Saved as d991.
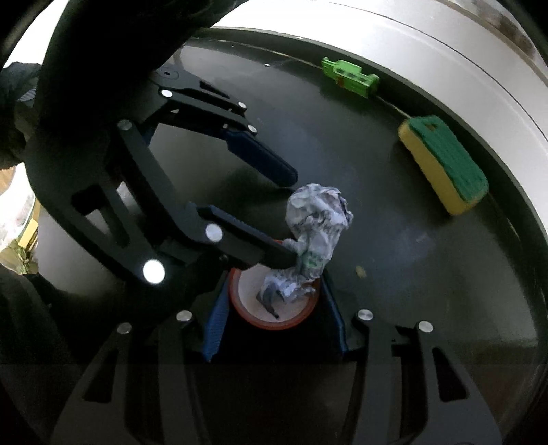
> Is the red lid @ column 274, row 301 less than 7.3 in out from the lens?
Yes
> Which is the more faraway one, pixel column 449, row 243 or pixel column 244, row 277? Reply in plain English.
pixel column 449, row 243
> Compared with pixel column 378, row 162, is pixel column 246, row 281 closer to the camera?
Yes
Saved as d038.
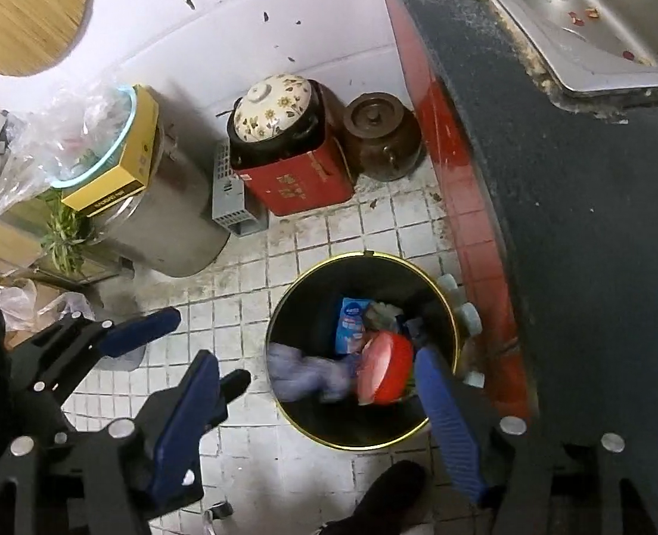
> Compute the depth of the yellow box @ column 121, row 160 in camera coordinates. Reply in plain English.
I'd say 28.5 in.
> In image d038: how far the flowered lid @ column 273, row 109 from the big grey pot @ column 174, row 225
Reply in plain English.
It's about 16.8 in.
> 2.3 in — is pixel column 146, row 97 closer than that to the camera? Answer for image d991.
No
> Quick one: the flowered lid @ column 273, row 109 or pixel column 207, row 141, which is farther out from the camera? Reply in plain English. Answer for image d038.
Pixel column 207, row 141 is farther.
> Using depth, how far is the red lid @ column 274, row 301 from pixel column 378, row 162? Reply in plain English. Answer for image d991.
Roughly 5.9 in in a straight line.
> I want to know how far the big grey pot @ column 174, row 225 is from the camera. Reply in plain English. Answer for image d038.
It's about 38.4 in away.
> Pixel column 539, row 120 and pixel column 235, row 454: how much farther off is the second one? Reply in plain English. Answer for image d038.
It's 29.3 in deeper.
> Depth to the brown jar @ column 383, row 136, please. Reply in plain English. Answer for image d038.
Maybe 35.0 in.
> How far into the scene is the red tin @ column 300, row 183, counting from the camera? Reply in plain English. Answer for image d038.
Somewhere near 38.2 in.
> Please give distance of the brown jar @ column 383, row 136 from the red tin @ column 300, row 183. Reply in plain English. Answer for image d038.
approx 10.1 in
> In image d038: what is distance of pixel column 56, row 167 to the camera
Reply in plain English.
It's roughly 27.9 in from the lens.
